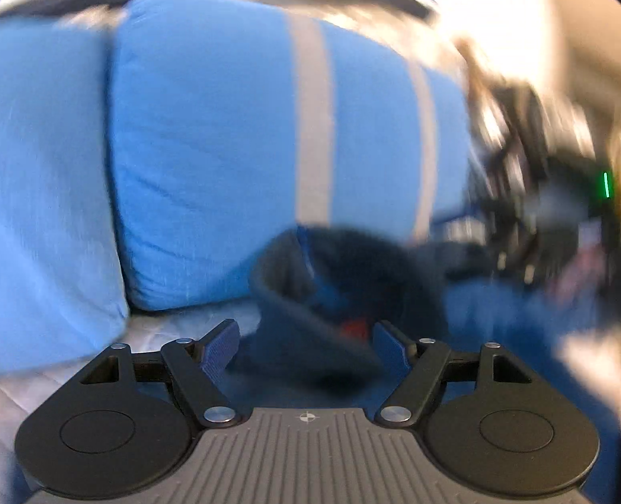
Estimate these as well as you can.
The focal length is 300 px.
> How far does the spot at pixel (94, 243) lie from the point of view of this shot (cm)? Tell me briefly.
The spot at pixel (94, 243) sits about 17.1cm away.
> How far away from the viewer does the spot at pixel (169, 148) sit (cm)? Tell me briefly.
It's roughly 19.2cm from the lens.
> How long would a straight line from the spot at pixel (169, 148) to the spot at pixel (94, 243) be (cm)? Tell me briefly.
Just about 8.8cm.
